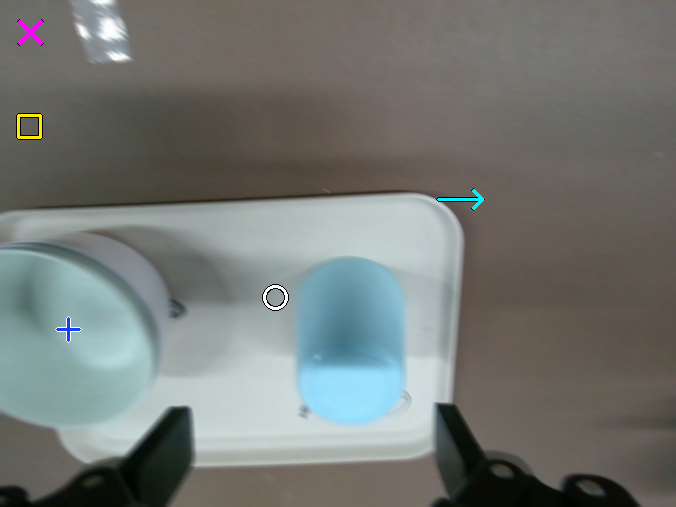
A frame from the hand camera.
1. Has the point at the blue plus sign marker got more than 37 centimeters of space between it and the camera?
Nope
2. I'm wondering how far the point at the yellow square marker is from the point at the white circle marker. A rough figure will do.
Best guess: 18 centimeters.
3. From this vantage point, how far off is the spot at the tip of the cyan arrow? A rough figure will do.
It's 26 centimeters away.
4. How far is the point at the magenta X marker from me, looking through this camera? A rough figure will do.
Its depth is about 22 centimeters.
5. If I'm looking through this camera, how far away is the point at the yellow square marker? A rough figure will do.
It's about 24 centimeters away.
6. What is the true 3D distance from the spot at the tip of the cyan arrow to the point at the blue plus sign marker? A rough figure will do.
approx 29 centimeters
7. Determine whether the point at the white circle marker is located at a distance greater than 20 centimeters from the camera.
Yep
